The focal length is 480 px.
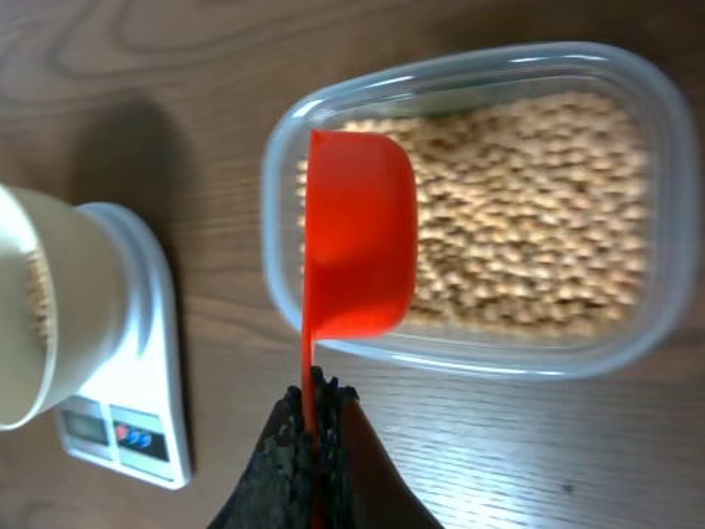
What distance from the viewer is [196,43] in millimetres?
323

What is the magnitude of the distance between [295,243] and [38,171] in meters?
0.343

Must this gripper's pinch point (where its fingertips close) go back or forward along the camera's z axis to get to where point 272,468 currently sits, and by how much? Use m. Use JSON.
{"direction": "back", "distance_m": 0.023}

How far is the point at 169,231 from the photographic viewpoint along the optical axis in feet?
1.142

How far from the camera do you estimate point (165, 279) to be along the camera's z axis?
33.6 centimetres

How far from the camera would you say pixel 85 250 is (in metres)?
0.289

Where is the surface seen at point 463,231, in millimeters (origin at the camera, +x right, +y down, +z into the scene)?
(47, -14, 211)

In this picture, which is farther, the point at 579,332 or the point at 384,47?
the point at 384,47

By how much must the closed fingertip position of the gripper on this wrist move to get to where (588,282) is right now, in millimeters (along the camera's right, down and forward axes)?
(95, -28, 88)

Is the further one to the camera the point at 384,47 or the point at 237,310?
the point at 237,310

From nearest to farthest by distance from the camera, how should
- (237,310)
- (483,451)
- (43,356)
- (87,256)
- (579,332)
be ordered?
(579,332), (483,451), (87,256), (237,310), (43,356)

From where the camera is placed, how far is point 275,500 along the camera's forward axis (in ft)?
0.208

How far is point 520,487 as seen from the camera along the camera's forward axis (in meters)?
0.252

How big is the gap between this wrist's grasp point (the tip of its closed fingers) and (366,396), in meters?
0.198

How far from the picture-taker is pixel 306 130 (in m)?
0.213

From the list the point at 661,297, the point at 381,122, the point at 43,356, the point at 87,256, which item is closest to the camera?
the point at 661,297

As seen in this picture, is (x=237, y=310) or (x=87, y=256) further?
(x=237, y=310)

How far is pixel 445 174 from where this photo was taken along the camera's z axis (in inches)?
8.39

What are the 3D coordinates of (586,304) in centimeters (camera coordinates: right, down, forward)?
(8.5, 1.5, 18.4)

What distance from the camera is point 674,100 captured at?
0.153 metres

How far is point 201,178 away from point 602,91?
9.80 inches

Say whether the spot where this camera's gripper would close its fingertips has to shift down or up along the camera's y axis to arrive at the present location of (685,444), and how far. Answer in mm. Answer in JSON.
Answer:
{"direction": "down", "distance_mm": 44}

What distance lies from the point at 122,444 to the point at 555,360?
1.115ft

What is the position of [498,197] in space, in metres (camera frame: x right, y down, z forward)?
(0.059, -0.027, 0.202)

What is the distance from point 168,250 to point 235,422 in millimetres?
137

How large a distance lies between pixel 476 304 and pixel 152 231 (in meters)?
0.260

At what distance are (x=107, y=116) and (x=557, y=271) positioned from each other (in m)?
0.354
